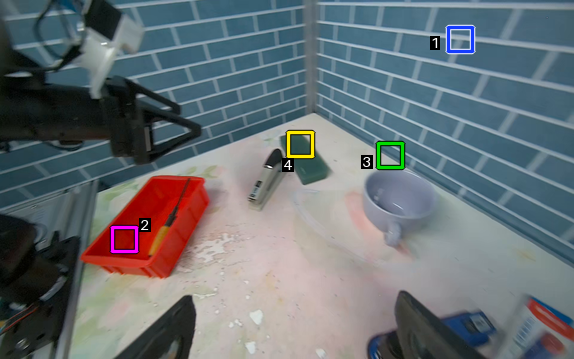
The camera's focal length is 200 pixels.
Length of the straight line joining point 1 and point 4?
38.1 cm.

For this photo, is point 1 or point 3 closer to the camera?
Point 1.

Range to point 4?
58.7 cm.

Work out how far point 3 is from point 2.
67.9 cm.

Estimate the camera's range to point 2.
39.9 cm.

